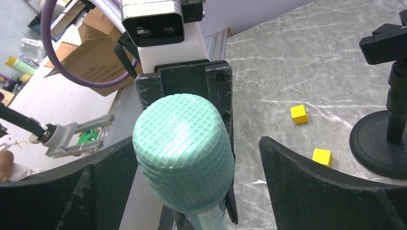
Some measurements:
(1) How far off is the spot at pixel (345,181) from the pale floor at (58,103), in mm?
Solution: 2205 mm
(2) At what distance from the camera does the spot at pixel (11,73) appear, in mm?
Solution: 2138 mm
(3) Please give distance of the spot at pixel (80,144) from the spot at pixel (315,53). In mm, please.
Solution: 921 mm
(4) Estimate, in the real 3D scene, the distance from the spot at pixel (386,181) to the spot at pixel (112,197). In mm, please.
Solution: 369 mm
